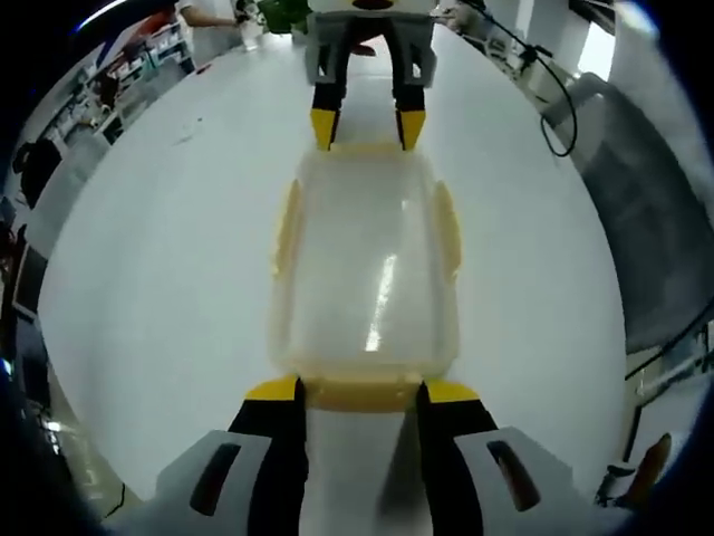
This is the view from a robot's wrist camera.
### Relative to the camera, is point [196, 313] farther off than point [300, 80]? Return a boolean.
false

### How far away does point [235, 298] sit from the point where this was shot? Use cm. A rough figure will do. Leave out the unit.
14

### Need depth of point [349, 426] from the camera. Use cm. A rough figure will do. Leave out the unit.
11

